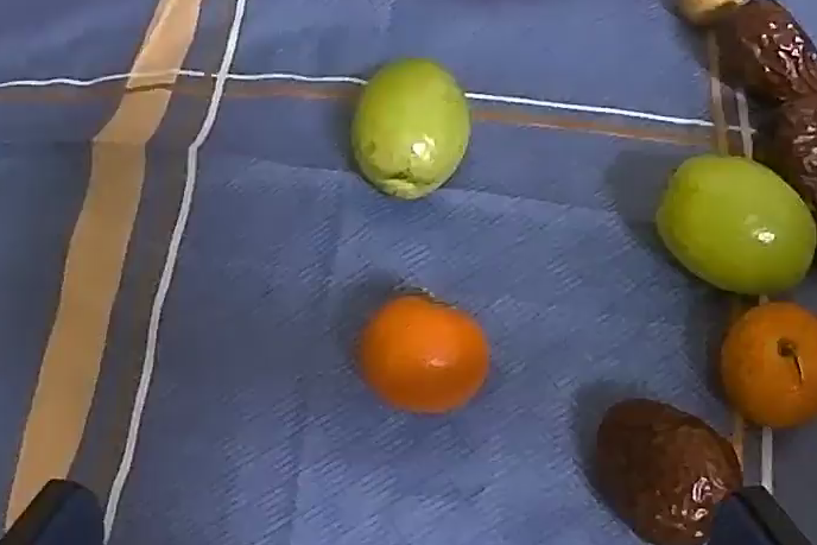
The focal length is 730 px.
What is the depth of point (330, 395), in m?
0.22
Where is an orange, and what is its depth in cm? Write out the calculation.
Location: (423, 355)
Edge pixels: (363, 331), (482, 382)
Size in the image = sqrt((482 - 363)^2 + (382 - 331)^2) = 129 px
True size: about 3.5 cm
Depth = focal length * true size / size in the image = 730 * 3.5 / 129 = 19.8 cm
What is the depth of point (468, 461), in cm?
20.6
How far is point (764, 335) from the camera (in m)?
0.18
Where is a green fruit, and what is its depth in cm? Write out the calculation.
Location: (410, 119)
Edge pixels: (380, 189), (440, 68)
Size in the image = sqrt((440 - 380)^2 + (189 - 68)^2) = 135 px
True size: about 4.5 cm
Depth = focal length * true size / size in the image = 730 * 4.5 / 135 = 24.3 cm
